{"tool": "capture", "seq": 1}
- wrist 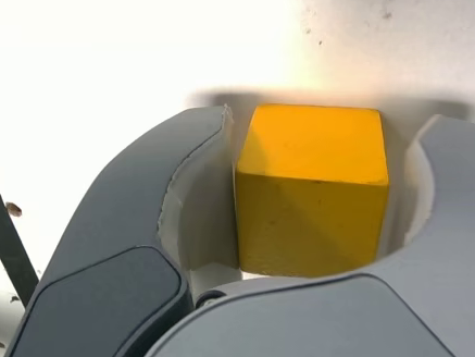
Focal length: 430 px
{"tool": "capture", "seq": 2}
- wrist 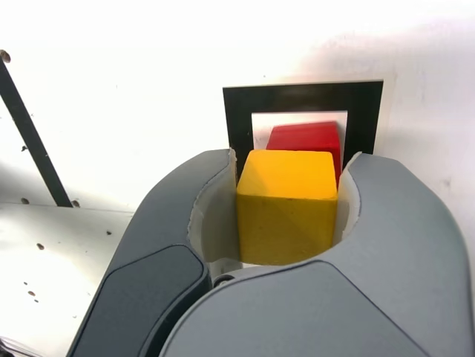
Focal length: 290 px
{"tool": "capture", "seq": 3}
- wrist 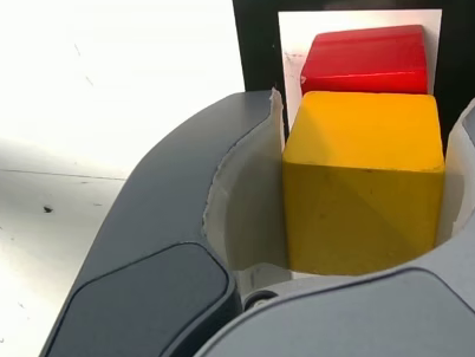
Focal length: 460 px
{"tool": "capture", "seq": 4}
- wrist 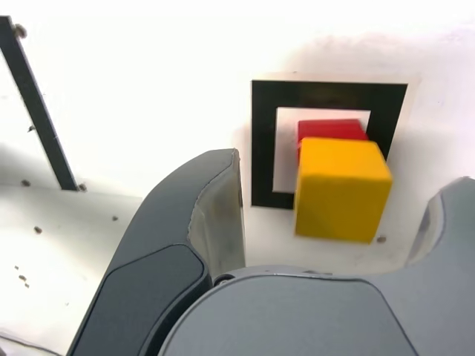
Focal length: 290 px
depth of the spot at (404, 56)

Roughly 17.0 cm.

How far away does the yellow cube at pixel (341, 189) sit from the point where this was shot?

Roughly 13.6 cm.

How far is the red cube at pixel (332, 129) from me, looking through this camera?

18.7 cm, roughly.

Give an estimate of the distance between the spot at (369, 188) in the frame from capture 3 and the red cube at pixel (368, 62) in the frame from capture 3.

About 5.5 cm.

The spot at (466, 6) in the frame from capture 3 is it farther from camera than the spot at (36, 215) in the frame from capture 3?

no

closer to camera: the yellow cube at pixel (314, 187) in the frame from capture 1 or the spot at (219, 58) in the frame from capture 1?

The yellow cube at pixel (314, 187) in the frame from capture 1, I think.

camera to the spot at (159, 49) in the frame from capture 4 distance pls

Its depth is about 19.5 cm.

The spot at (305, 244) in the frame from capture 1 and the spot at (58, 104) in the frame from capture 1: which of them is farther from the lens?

My answer is the spot at (58, 104) in the frame from capture 1.

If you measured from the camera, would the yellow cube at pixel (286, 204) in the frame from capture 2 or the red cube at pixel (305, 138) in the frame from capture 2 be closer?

The yellow cube is closer.

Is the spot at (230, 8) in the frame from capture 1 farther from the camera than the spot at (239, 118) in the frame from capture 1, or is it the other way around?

I think the spot at (239, 118) in the frame from capture 1.

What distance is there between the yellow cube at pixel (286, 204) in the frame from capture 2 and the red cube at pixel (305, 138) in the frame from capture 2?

Best guess: 6.9 cm.

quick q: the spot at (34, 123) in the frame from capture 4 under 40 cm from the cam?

yes

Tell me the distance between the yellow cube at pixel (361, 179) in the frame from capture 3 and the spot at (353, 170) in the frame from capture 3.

Around 0.3 cm, point to point.

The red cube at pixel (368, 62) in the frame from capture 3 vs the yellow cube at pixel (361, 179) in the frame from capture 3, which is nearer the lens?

Going with the yellow cube.

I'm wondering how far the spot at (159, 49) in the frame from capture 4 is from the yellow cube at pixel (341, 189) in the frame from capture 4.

I'd say 14.9 cm.

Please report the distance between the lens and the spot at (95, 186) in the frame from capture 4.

Estimated at 27.3 cm.

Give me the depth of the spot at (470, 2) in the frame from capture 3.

The depth is 15.2 cm.

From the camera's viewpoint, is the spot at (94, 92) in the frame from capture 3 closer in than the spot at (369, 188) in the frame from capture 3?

no

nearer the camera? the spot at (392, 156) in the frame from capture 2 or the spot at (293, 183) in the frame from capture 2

The spot at (293, 183) in the frame from capture 2.

